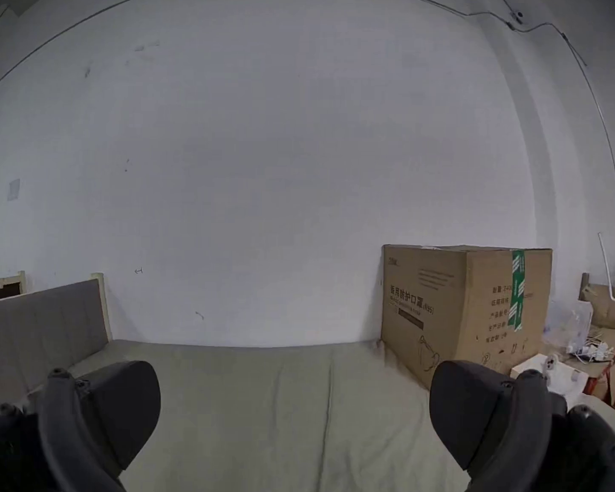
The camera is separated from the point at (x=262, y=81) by 110.3 cm.
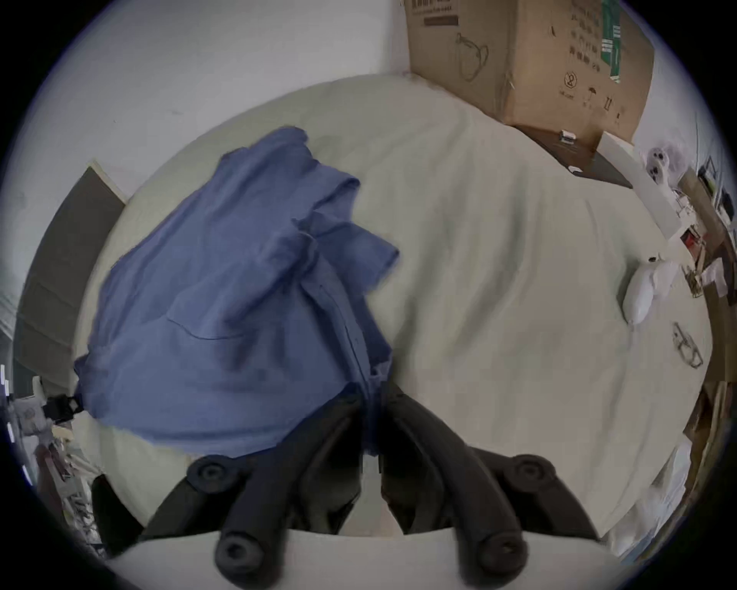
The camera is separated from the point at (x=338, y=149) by 24.4 cm.
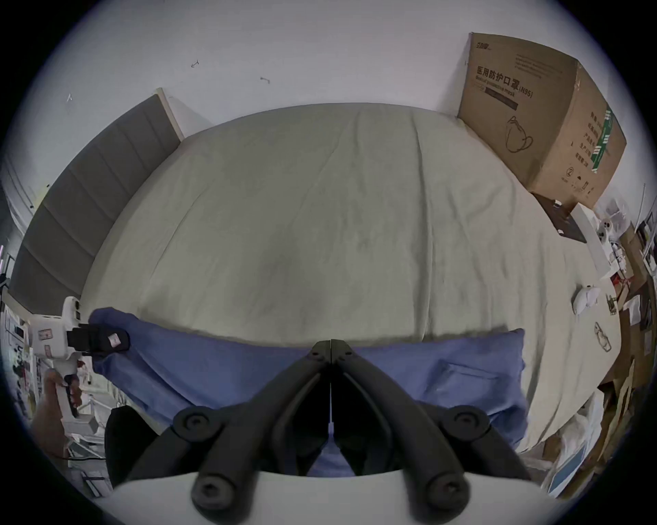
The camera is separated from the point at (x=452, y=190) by 32.9 cm.
